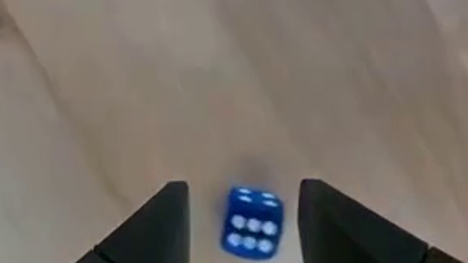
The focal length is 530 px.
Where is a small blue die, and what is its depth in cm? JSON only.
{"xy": [252, 226], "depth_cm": 12.3}
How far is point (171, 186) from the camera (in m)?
0.104
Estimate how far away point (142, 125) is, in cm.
13.5
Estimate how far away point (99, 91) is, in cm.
13.4
